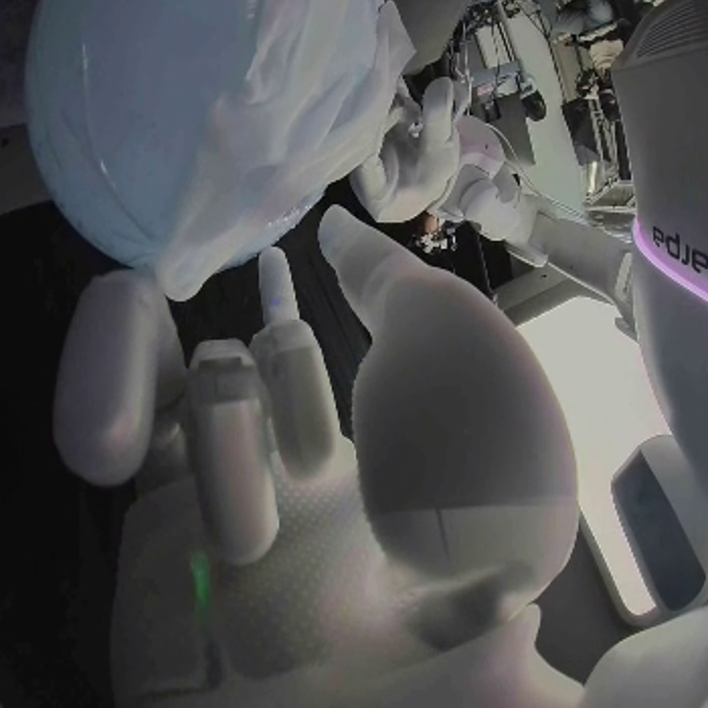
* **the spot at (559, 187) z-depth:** 233.8 cm
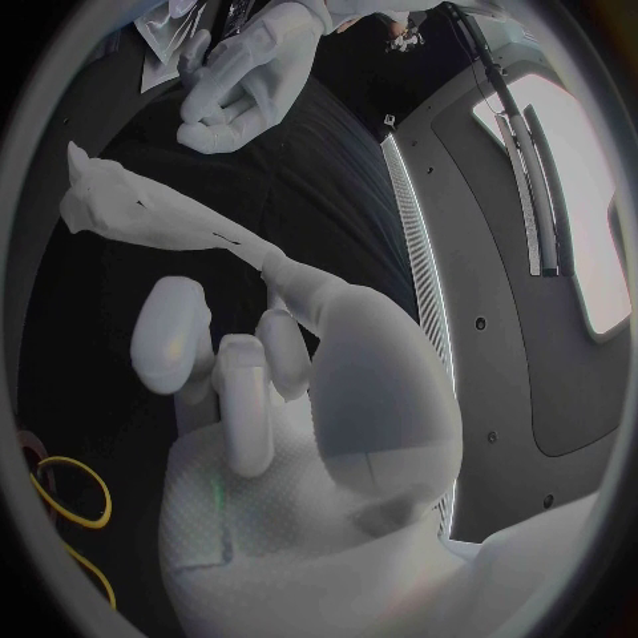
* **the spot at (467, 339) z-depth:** 104.5 cm
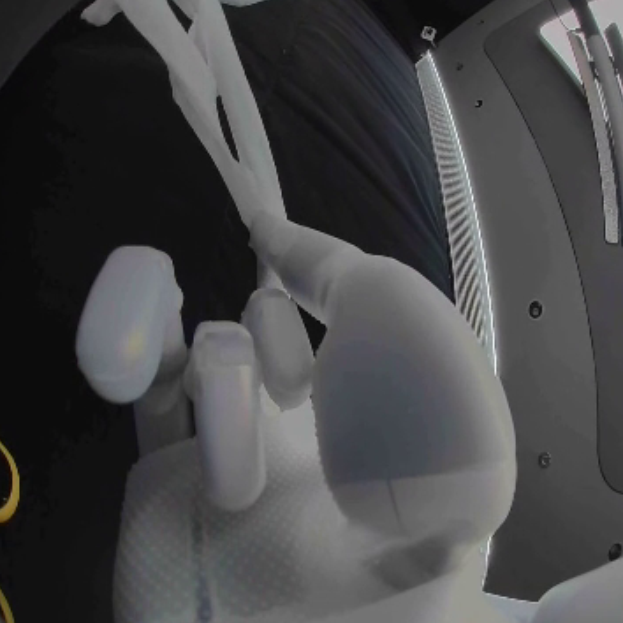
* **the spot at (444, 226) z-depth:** 146.4 cm
